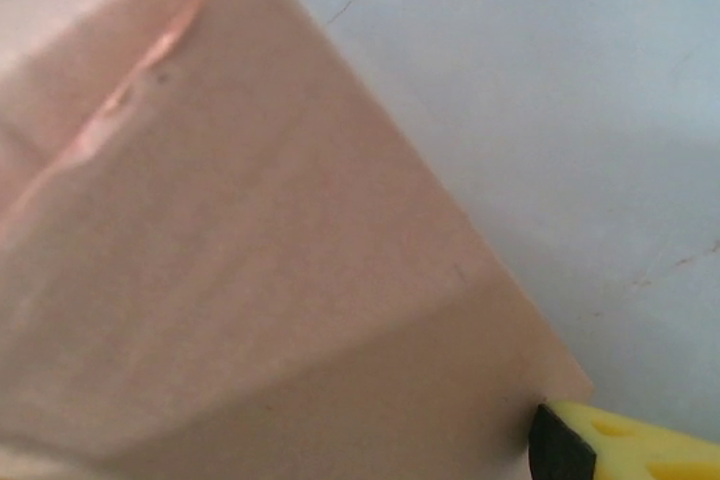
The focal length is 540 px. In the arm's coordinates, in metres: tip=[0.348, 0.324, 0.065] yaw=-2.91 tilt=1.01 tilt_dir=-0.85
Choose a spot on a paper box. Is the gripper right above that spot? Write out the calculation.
Paper box: pixel (218, 305)
Where the gripper would land: (491, 432)
Offset right in the picture ~ 0.016 m (as if seen from straight overhead; perspective puts the point's pixel left of the landing spot)
Offset up in the picture ~ 0.010 m
Picture right, in the arm's axes = (cos(yaw), sin(yaw)) = (cos(-2.91), sin(-2.91)) = (-0.973, -0.230)
Picture up, in the arm's axes = (-sin(yaw), cos(yaw)) = (0.230, -0.973)
Move = offset right * picture right + offset up * picture up = 0.016 * (-0.973, -0.230) + 0.010 * (0.230, -0.973) = (-0.013, -0.013) m
Target = tip + move = (0.348, 0.324) + (-0.013, -0.013) = (0.335, 0.311) m
Distance to move = sqrt((-0.013)**2 + (-0.013)**2) = 0.018 m
Lined up (within 0.02 m)? 0.018 < 0.02, so yes
